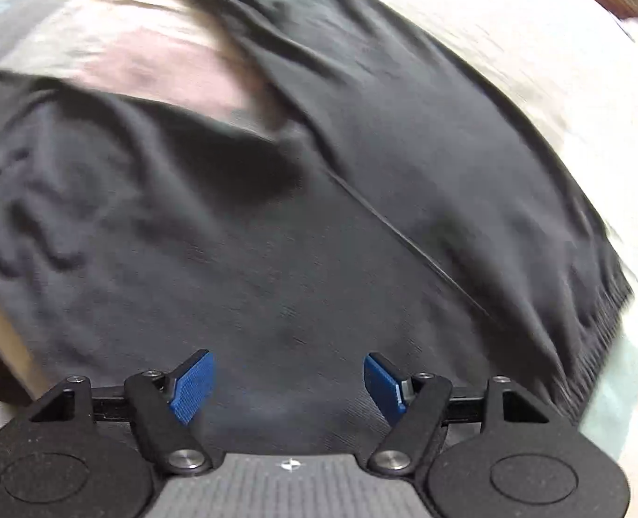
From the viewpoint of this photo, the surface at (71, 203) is 17.8 centimetres away.
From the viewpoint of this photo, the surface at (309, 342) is 17.4 centimetres away.
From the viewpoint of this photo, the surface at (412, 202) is 21.0 centimetres away.
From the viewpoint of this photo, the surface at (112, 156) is 19.3 centimetres away.
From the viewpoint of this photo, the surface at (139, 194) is 18.6 centimetres away.
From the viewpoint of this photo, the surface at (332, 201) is 20.1 centimetres away.
